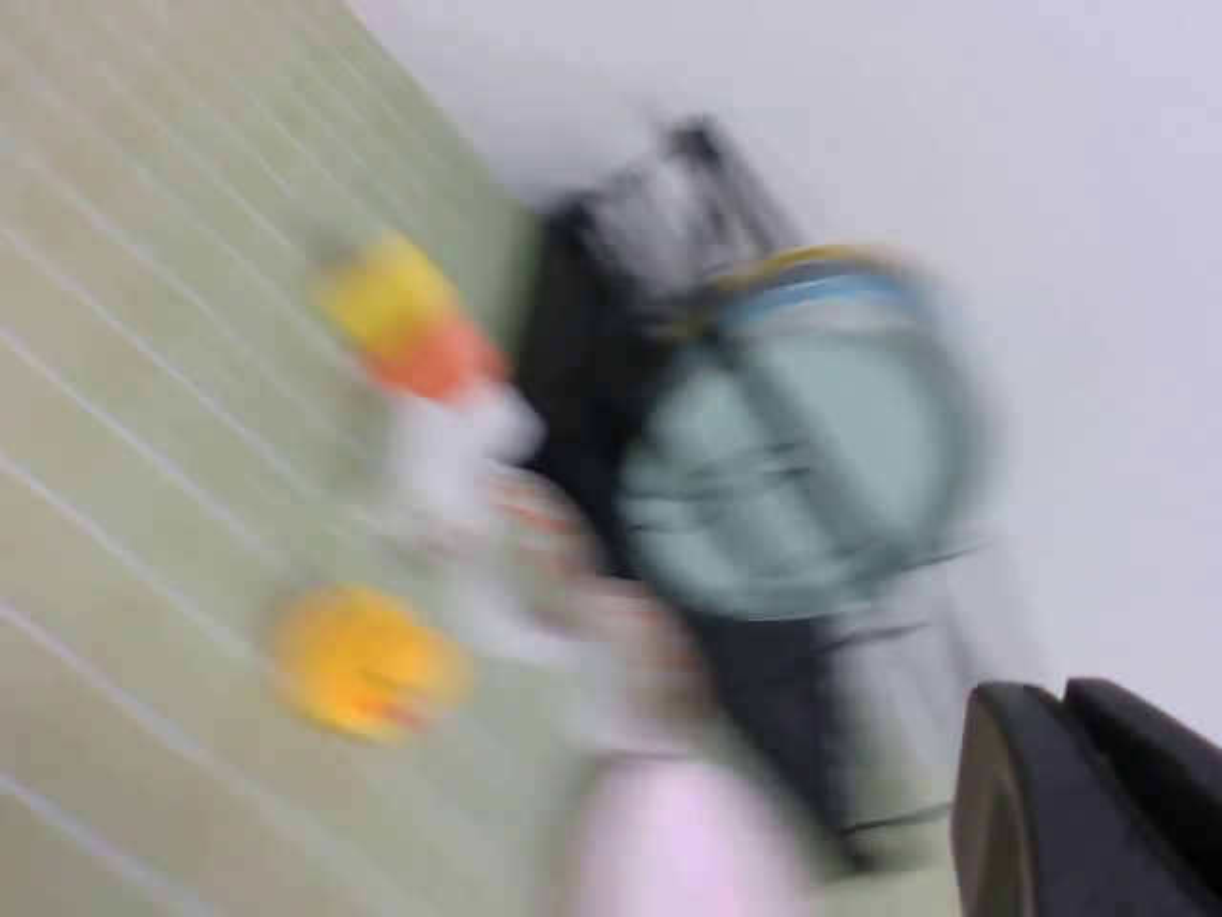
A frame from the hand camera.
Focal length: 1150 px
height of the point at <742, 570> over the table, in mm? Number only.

47

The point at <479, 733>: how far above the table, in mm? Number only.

0

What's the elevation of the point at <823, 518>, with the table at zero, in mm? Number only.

95

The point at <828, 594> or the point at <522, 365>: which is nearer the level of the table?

point at <522, 365>

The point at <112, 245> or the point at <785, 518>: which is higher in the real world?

point at <785, 518>

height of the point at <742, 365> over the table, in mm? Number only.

107

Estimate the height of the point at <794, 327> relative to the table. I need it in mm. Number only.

138

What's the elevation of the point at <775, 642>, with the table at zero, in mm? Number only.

37

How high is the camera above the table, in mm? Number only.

243

